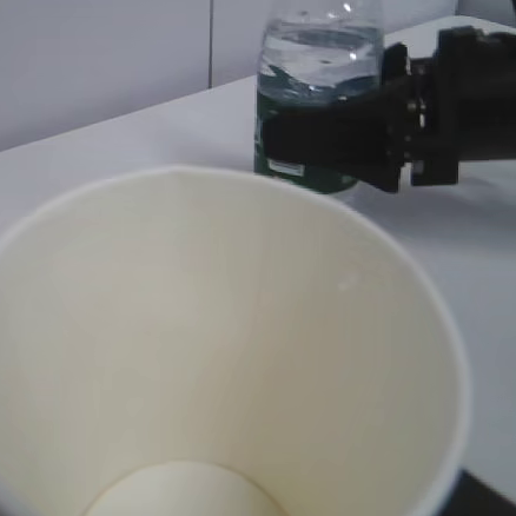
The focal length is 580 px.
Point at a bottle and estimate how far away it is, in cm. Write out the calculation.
Position in the image: (319, 72)
Edge pixels: (257, 79), (357, 94)
Size in the image = sqrt((357 - 257)**2 + (94 - 79)**2) = 101 px
Actual size ~ 5.4 cm
Depth = focal length * actual size / size in the image = 580 * 5.4 / 101 = 31.0 cm
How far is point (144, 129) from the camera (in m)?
0.45
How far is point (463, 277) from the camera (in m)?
0.31
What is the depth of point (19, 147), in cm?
42.9
